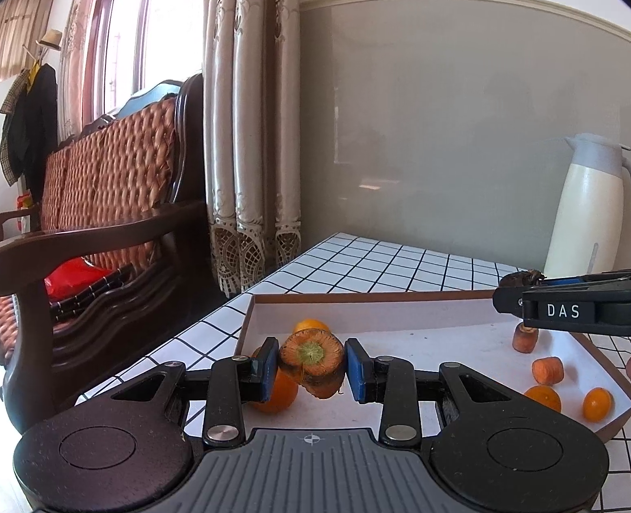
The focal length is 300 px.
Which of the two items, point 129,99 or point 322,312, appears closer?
point 322,312

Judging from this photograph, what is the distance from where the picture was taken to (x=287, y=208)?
0.636m

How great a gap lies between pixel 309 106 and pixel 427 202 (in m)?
0.330

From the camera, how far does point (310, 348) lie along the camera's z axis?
140 millimetres

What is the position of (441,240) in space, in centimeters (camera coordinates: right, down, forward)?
(25.4, -3.5, 57.9)

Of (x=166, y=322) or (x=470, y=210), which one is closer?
(x=470, y=210)

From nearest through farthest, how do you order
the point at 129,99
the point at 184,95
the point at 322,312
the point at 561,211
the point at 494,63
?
the point at 322,312
the point at 561,211
the point at 494,63
the point at 184,95
the point at 129,99

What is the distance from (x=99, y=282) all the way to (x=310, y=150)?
0.589 m

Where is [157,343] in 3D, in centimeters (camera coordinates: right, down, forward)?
(-36.5, 19.6, 61.3)

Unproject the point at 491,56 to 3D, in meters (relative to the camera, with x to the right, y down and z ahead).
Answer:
(0.336, -0.390, 0.415)

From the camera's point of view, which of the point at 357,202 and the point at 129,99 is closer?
the point at 357,202

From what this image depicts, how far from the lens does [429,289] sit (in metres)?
0.411

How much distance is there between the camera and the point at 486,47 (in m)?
0.413

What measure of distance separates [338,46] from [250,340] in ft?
2.030

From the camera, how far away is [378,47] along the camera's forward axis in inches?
20.23

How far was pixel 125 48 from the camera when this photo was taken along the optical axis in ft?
3.916

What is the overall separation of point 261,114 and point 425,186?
35.6 cm

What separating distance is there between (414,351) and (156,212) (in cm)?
57.5

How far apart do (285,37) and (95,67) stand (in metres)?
1.566

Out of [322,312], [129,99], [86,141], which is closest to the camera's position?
[322,312]

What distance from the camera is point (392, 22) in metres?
0.479

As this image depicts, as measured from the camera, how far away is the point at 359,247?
573 millimetres

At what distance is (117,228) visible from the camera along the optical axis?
0.473 metres
